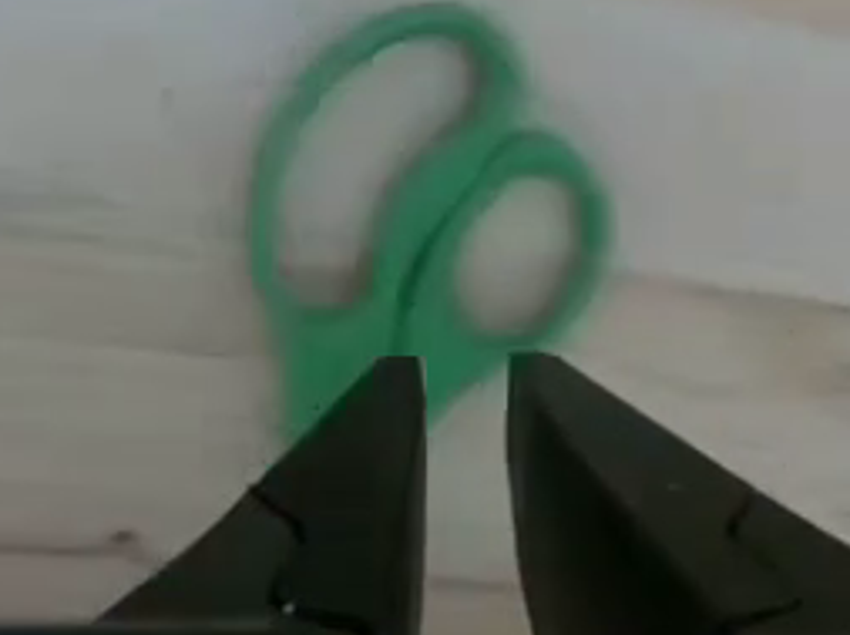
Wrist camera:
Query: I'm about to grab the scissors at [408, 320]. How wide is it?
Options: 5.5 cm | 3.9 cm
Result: 5.5 cm
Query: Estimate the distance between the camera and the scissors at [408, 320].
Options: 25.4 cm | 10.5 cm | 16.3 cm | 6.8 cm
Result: 16.3 cm
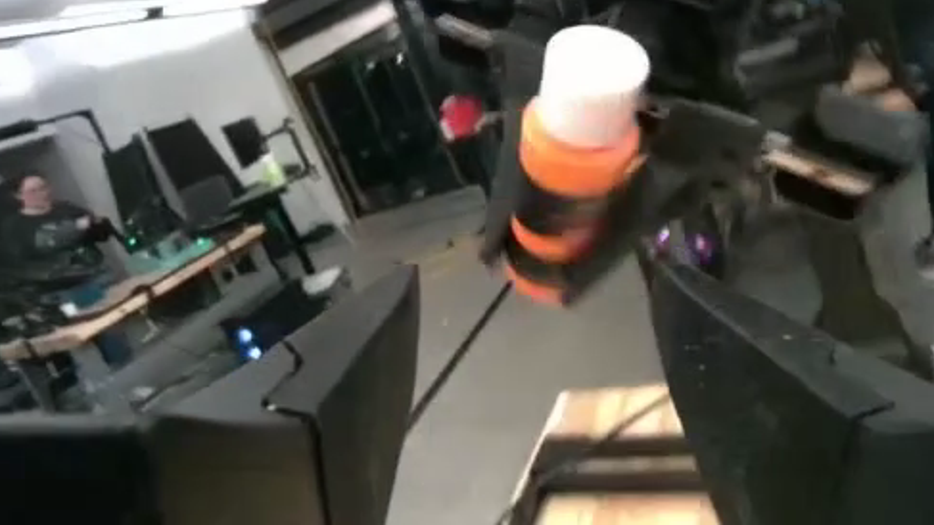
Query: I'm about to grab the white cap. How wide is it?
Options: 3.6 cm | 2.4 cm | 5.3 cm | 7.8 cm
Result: 2.4 cm
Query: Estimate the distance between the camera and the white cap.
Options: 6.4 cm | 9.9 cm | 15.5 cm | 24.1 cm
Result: 15.5 cm
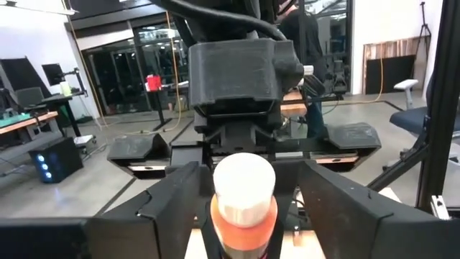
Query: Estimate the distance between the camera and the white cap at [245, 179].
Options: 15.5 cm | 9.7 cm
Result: 9.7 cm
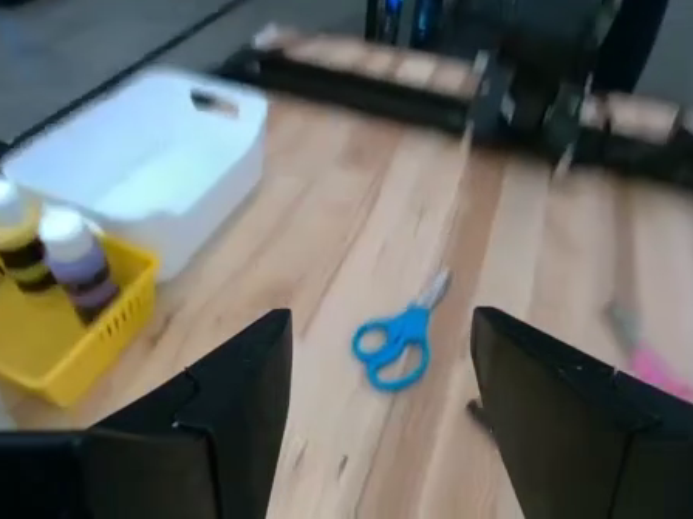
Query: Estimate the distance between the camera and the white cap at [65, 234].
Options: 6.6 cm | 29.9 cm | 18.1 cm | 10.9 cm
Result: 29.9 cm
